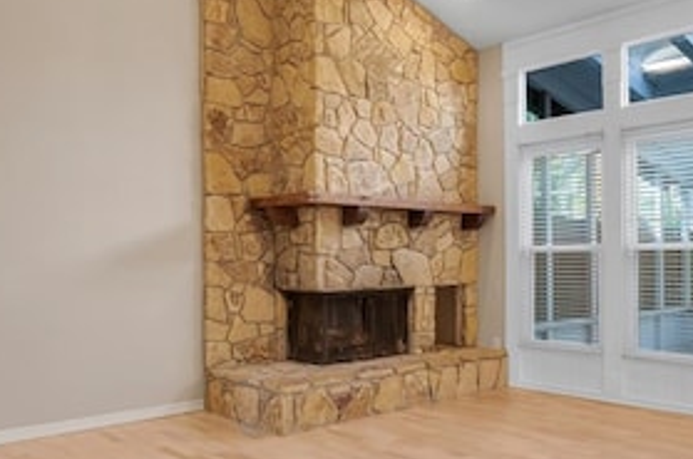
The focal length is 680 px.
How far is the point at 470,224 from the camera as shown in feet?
20.0

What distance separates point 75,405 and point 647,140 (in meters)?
4.33

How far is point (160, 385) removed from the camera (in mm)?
5093

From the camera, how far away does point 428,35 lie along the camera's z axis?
233 inches

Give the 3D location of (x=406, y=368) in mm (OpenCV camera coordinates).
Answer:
(474, 1045, 5049)

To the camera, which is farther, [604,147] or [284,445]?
[604,147]

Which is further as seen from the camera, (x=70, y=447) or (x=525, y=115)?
(x=525, y=115)

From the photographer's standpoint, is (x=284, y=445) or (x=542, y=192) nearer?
(x=284, y=445)

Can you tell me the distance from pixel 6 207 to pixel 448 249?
322 cm

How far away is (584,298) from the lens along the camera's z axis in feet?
17.2

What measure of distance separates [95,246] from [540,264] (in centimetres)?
336

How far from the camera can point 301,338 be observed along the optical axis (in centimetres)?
537

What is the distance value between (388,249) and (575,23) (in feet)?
7.65

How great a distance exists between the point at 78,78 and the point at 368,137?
1981 mm

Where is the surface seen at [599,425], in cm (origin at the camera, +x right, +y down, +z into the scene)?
(168, 130, 423)

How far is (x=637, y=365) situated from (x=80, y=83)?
4.32 metres

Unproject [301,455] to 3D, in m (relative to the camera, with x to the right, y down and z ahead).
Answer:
(-0.22, 1.28, 3.90)

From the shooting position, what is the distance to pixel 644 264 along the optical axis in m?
4.80

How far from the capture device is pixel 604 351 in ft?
16.4

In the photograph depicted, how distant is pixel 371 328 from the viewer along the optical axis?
553 cm

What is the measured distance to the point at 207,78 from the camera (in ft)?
17.7
